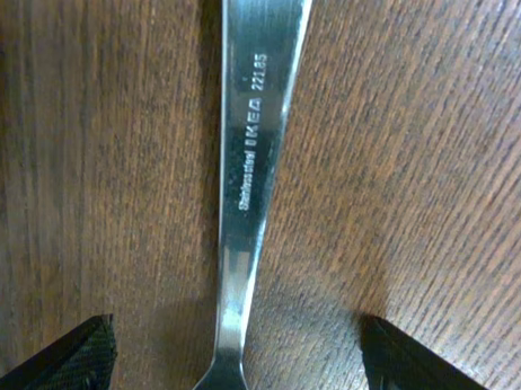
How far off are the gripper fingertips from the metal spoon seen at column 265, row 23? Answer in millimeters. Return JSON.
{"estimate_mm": 73}

